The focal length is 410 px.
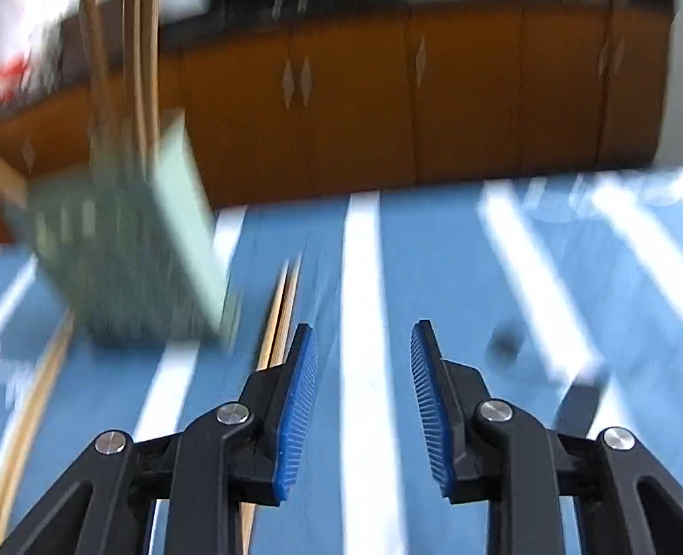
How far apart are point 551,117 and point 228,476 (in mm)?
1648

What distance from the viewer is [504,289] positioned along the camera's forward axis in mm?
301

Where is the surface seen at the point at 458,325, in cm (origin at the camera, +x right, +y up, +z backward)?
(8.2, -3.5, -28.1)

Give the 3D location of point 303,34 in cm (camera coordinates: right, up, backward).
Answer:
(-13.0, 76.8, -114.5)

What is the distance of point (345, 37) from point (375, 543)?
133.3cm

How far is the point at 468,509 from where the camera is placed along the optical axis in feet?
0.591

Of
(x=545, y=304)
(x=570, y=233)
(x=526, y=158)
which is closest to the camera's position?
(x=545, y=304)

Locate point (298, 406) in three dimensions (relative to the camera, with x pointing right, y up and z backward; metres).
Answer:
(-0.010, -0.030, -0.092)

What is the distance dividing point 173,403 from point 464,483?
23.9 centimetres

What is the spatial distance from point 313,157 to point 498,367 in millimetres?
1291

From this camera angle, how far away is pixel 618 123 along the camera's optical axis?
135.3 cm

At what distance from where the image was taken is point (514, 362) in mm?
248

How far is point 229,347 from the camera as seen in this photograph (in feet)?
0.939

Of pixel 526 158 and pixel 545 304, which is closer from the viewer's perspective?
pixel 545 304

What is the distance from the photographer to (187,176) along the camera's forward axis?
232mm

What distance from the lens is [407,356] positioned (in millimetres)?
267

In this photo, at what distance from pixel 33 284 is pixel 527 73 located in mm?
1527

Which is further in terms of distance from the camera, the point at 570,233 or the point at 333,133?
the point at 333,133

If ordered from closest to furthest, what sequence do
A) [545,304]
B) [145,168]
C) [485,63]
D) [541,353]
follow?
[145,168] → [541,353] → [545,304] → [485,63]

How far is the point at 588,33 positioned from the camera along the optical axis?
1.118 meters

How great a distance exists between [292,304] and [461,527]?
203 millimetres

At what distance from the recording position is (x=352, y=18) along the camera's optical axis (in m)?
1.119

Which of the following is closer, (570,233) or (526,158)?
(570,233)
